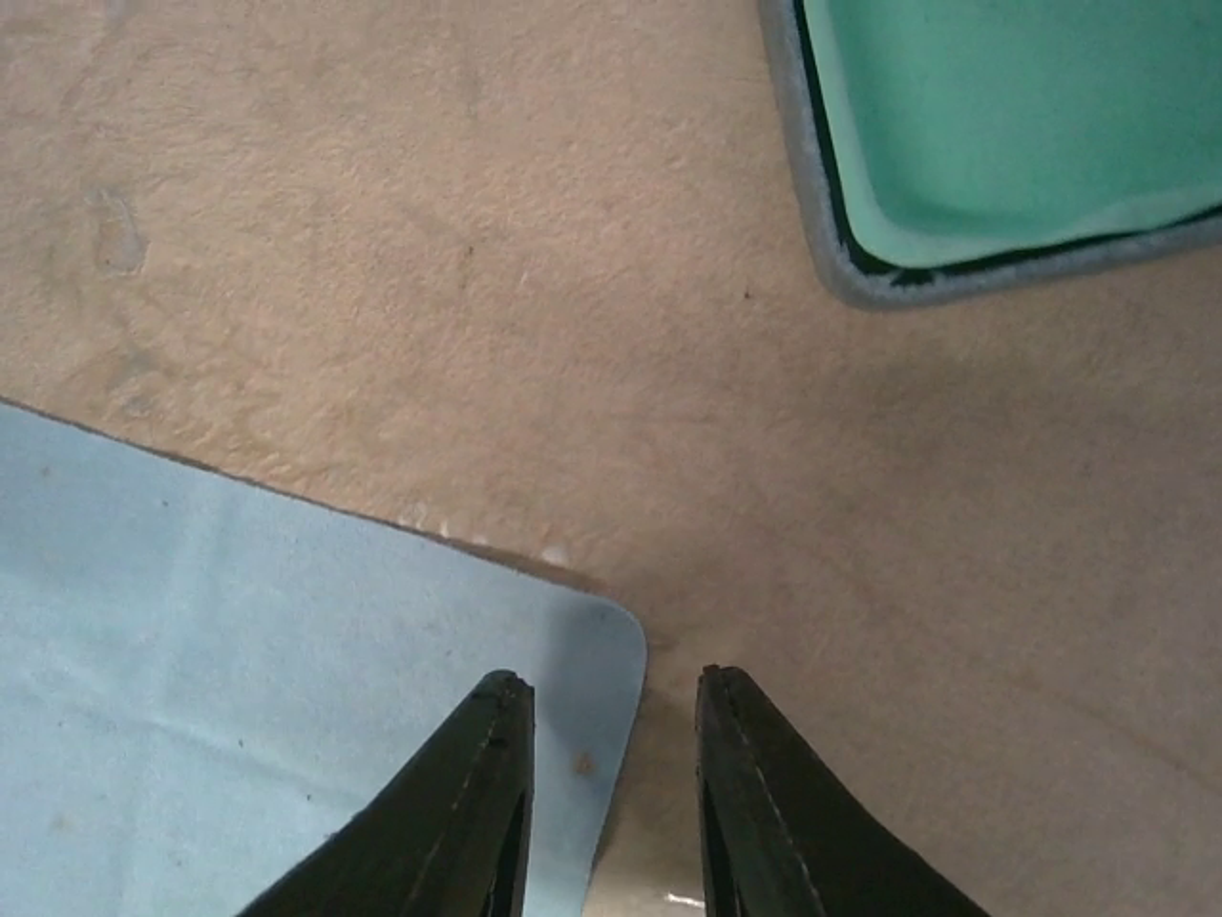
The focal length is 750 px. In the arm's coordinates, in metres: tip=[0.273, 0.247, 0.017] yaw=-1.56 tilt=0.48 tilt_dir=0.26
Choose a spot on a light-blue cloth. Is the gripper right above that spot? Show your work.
Light-blue cloth: pixel (231, 654)
Going straight down, the gripper lands at: (623, 697)
Offset right in the image ≈ -0.059 m
Offset up in the image ≈ 0.004 m
Image right, in the arm's axes = (cos(yaw), sin(yaw)) = (cos(-1.56), sin(-1.56)) = (0.011, -1.000)
Image up, in the arm's axes = (-sin(yaw), cos(yaw)) = (1.000, 0.011)
Move = offset right × image right + offset up × image up = -0.059 × (0.011, -1.000) + 0.004 × (1.000, 0.011) = (0.003, 0.059) m
Target = tip + move = (0.273, 0.247) + (0.003, 0.059) = (0.276, 0.306) m
Length of the move = √(0.003² + 0.059²) = 0.059 m
Lined up (within 0.02 m)? 0.059 ≥ 0.02, so no
